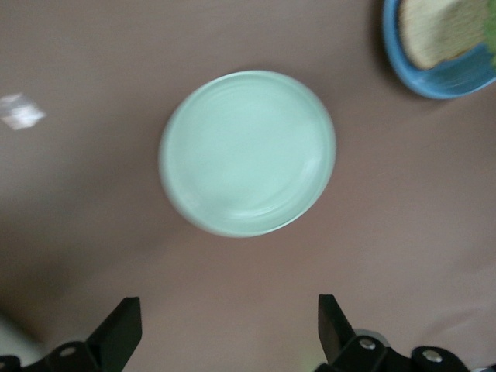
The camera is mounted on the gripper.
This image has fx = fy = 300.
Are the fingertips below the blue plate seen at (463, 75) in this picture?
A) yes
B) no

A)

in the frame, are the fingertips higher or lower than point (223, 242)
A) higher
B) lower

B)

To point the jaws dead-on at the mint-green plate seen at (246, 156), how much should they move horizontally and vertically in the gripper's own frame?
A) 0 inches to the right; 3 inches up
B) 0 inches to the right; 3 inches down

A)

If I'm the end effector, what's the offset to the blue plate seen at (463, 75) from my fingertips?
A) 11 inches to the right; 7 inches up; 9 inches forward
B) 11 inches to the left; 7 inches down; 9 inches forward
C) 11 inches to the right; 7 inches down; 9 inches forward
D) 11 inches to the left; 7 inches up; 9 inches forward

A)

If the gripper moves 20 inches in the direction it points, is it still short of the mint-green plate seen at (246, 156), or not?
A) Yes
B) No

B)

